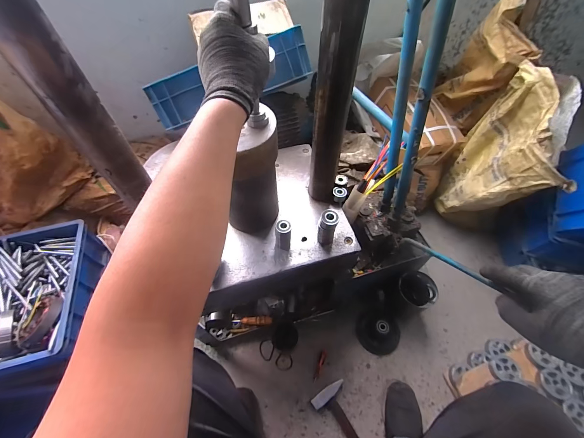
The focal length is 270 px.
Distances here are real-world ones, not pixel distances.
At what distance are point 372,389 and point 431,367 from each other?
0.716 ft

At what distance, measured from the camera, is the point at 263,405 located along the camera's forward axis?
0.815 meters

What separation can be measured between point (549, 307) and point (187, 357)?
1.209ft

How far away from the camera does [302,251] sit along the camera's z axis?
24.35 inches

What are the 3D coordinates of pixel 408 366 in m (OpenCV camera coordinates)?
(0.384, 0.485, 0.882)

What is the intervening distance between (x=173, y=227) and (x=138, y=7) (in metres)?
0.936

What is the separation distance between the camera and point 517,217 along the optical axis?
0.980 metres

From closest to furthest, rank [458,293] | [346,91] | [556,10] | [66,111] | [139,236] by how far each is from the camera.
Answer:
[139,236] → [66,111] → [346,91] → [458,293] → [556,10]

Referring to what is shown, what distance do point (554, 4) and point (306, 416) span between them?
6.395 feet

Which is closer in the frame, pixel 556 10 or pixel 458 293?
pixel 458 293

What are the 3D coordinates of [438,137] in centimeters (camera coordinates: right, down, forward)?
(55.1, -30.8, 101.0)

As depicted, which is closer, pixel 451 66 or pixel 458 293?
pixel 458 293

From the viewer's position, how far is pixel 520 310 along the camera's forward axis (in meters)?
0.316

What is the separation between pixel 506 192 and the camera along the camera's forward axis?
0.821 m

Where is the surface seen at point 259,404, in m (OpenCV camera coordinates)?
(-0.100, 0.566, 0.815)

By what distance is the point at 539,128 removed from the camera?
0.711 meters

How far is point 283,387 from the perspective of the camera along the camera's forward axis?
0.836 m

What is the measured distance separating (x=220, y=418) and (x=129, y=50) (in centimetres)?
105.6

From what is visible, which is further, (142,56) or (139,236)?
(142,56)

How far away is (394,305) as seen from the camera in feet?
3.061

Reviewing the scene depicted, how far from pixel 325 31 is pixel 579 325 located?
46.7cm

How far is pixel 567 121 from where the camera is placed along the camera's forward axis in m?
0.790

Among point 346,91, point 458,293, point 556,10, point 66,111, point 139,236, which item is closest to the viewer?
point 139,236
